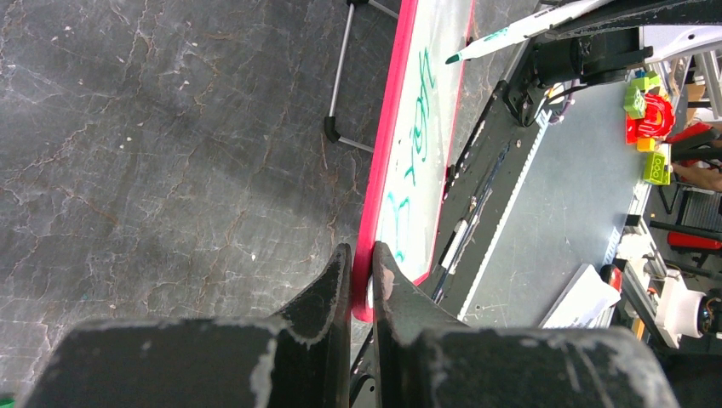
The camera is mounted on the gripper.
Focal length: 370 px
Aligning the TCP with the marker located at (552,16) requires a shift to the right.
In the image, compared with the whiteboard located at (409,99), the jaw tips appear lower.
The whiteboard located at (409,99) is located 6.6 cm from the end effector's fingertips.
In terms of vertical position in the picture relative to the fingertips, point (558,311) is further down.
